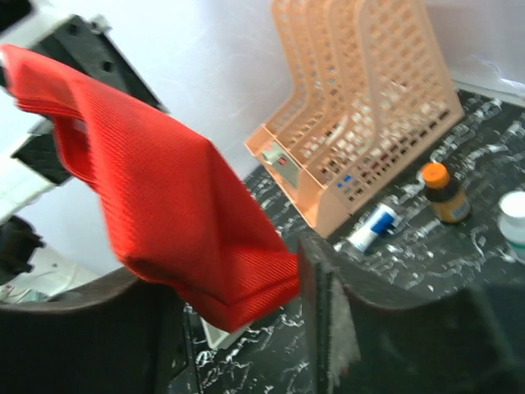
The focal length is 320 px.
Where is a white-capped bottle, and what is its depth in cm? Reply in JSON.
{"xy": [511, 222], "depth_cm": 32.9}
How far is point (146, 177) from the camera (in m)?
0.083
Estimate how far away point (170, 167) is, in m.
0.089
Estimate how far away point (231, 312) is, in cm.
11.0
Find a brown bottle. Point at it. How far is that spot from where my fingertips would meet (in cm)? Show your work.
Where the fingertips would meet: pixel (245, 236), depth ≈ 14.9 cm
Brown bottle: pixel (444, 189), depth ≈ 40.3 cm
Forward = object depth - fingertip depth = 40.3 - 14.9 = 25.4 cm
Right of the fingertips ≈ 23.6 cm
Down from the fingertips ≈ -3.0 cm
Total distance = √(forward² + right² + down²) = √(25.4² + 23.6² + (-3.0)²) = 34.8 cm
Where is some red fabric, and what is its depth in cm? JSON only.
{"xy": [189, 229], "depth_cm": 8.8}
